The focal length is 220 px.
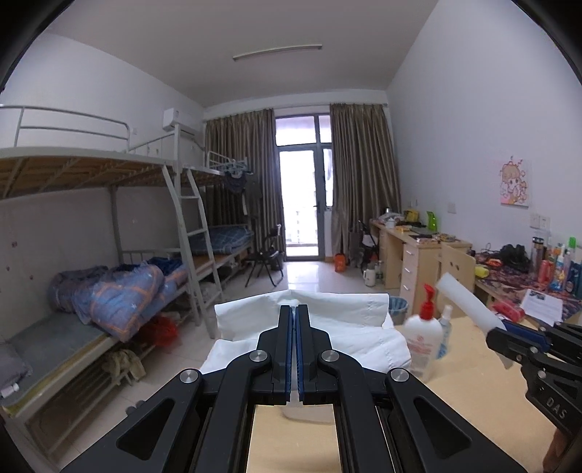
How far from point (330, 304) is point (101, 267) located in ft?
7.280

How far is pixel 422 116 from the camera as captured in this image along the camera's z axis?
1997 mm

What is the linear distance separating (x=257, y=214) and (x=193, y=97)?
8.138 feet

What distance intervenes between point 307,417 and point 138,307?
1.159 m

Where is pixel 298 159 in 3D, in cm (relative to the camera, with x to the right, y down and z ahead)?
(9.0, -162.2, 364.9)

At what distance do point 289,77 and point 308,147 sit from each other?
1301 mm

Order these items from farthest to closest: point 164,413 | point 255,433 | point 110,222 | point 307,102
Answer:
point 307,102, point 110,222, point 255,433, point 164,413

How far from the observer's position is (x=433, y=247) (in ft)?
4.921

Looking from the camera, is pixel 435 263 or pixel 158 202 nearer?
pixel 435 263

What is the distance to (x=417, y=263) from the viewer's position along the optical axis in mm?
1597

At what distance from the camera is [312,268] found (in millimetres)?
3501

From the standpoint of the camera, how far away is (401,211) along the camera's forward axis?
3.346 metres

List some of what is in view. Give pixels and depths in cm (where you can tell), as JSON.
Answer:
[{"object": "white cloth", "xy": [327, 327]}, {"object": "strip", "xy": [469, 302], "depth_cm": 13.4}]

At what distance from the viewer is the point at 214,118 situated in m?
3.467

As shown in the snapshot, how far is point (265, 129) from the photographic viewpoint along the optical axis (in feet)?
11.171

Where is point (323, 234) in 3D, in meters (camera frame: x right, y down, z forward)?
(0.535, -0.317, 3.843)

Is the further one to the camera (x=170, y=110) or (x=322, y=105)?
(x=322, y=105)

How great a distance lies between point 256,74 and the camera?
255.8 cm
